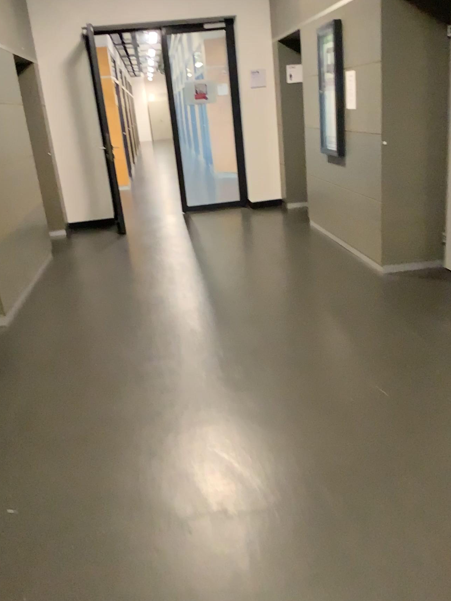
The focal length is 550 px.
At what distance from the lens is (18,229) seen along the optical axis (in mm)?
4635

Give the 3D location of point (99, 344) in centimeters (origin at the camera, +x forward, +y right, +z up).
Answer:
(371, -84, -30)

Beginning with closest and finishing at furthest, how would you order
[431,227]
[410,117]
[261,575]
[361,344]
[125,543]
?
[261,575]
[125,543]
[361,344]
[410,117]
[431,227]

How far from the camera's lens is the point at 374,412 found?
8.50ft

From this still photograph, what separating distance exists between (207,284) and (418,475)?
2775mm

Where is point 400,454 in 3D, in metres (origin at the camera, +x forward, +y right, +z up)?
(2.27, 0.71, -0.63)

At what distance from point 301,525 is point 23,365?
2211mm

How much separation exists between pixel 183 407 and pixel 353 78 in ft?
10.4

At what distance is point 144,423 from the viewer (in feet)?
8.90

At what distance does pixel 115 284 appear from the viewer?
193 inches

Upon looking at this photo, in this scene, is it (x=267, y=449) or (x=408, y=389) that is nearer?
(x=267, y=449)

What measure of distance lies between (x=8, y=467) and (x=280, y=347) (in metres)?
1.64

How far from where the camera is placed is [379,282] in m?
4.36

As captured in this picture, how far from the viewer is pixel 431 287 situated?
4.19 meters

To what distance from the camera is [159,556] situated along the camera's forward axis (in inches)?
74.8

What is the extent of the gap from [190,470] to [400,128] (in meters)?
3.00

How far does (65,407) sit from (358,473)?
1562 mm

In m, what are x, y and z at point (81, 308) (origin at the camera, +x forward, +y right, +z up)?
(4.44, -1.15, -0.06)

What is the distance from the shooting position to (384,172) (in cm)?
418

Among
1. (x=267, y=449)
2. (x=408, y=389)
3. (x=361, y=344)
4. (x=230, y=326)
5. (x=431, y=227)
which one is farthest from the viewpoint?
(x=431, y=227)

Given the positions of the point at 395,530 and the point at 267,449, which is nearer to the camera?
the point at 395,530

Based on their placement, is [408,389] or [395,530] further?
[408,389]

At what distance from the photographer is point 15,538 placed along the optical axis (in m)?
2.05
